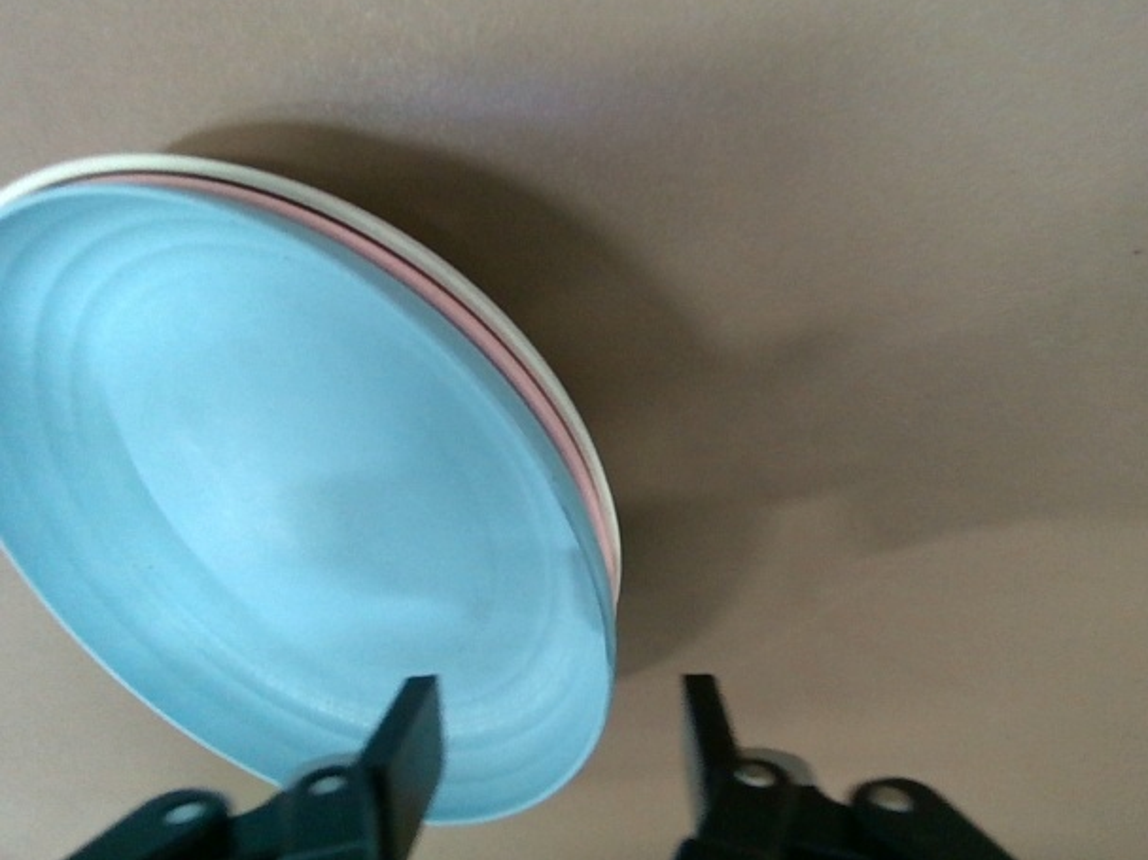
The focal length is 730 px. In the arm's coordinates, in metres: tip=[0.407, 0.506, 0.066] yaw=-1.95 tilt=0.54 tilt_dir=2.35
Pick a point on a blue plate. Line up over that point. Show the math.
Blue plate: at (284, 501)
Spot straight below the gripper: (590, 616)
Offset right in the picture ≈ -0.107 m
Offset up in the picture ≈ -0.005 m (measured in the arm's xy plane; from this camera angle, the point appears above the landing spot)
Picture right, in the arm's axes = (cos(yaw), sin(yaw)) = (cos(-1.95), sin(-1.95)) = (-0.370, -0.929)
Picture up, in the arm's axes = (-sin(yaw), cos(yaw)) = (0.929, -0.370)
Move = offset right × picture right + offset up × picture up = -0.107 × (-0.370, -0.929) + (-0.005) × (0.929, -0.370) = (0.035, 0.101) m
New position = tip + move = (0.407, 0.506) + (0.035, 0.101) = (0.442, 0.607) m
Length of the move = √(0.035² + 0.101²) = 0.107 m
Lined up to begin with (within 0.02 m)? 0.107 ≥ 0.02, so no
